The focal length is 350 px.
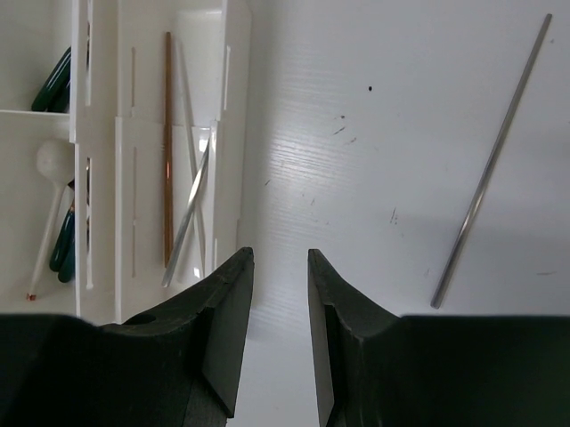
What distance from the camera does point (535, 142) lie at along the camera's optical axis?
26.0 cm

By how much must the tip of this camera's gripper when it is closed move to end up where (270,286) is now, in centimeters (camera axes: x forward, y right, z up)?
(18.8, -1.6, -5.4)

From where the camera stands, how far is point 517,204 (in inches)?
10.59

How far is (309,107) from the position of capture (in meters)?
0.305

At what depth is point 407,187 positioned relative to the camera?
291 mm

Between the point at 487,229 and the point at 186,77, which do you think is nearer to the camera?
the point at 487,229

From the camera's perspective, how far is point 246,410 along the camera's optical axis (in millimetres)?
363

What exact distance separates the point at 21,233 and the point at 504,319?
0.479 metres

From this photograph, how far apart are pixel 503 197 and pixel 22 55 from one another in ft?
1.541

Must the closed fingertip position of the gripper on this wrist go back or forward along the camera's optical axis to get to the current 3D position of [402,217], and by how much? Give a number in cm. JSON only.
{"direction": "forward", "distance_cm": 14.6}

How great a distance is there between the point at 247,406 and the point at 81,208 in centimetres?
25.4

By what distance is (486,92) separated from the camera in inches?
10.45

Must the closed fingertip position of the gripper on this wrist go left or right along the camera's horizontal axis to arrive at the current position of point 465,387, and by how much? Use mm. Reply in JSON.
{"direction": "right", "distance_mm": 21}

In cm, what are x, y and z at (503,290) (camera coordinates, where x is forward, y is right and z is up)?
(27.9, 17.0, -6.4)

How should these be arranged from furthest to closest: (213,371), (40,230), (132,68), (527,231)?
(40,230), (132,68), (527,231), (213,371)

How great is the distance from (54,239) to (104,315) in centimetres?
14.6

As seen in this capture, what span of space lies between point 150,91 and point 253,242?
168 mm

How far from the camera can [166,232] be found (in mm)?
352

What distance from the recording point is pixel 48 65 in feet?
1.227

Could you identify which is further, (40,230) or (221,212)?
(40,230)

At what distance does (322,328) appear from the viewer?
67 millimetres

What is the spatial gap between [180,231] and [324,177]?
0.505 ft

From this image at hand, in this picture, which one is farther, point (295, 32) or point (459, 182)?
point (295, 32)

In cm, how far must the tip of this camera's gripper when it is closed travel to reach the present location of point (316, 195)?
17.0

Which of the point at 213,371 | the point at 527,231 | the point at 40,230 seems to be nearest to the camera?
the point at 213,371

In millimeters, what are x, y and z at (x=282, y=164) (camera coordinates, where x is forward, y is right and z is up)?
(318, -9, 43)

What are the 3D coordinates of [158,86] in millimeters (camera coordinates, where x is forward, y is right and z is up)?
(324, -126, 116)
